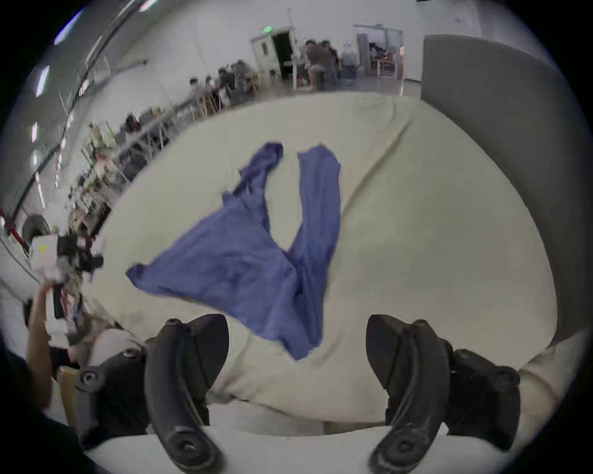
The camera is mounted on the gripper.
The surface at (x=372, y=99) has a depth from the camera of 74.2 centimetres.
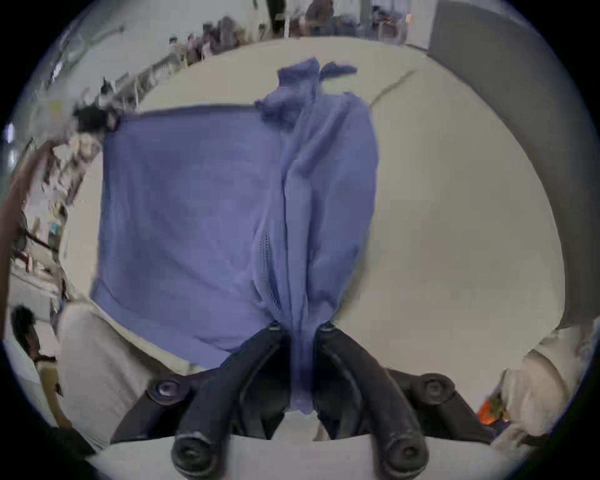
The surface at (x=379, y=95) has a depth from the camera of 24.2 centimetres.
